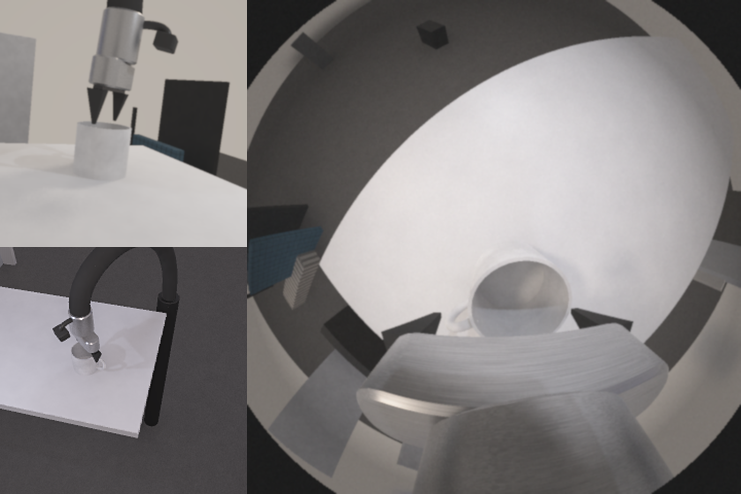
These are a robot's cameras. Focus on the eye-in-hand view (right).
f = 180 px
the spot at (351, 395) farther than the spot at (650, 133) by ... 54 cm
true distance the spot at (532, 270) to the spot at (351, 395) ... 165 cm
the spot at (650, 133) / the spot at (545, 178) distance ... 24 cm
the spot at (545, 178) depth value ... 20 cm
